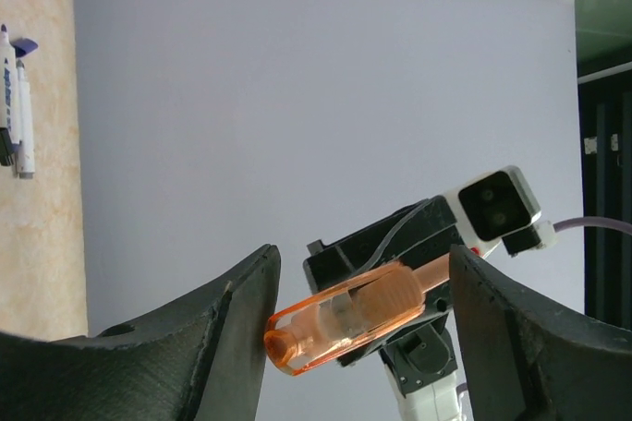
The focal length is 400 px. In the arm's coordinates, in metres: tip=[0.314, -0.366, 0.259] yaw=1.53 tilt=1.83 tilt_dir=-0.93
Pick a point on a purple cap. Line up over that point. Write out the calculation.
Purple cap: pixel (24, 45)
Where the gripper would land: left of the picture
Offset right in the picture ≈ -0.358 m (measured in the arm's xy plane; from this camera angle, the point appears right of the landing spot)
Offset up in the picture ≈ -0.114 m
Picture right, in the arm's axes = (cos(yaw), sin(yaw)) = (cos(1.53), sin(1.53)) = (0.041, 0.999)
Picture up, in the arm's axes = (-sin(yaw), cos(yaw)) = (-0.999, 0.041)
Move = offset right × picture right + offset up × picture up = -0.358 × (0.041, 0.999) + (-0.114) × (-0.999, 0.041) = (0.099, -0.362) m
New position = tip + move = (0.314, -0.366) + (0.099, -0.362) = (0.413, -0.728) m
Length of the move = √(0.099² + (-0.362)²) = 0.375 m
Lined up before moving (within 0.02 m)? 0.375 ≥ 0.02, so no
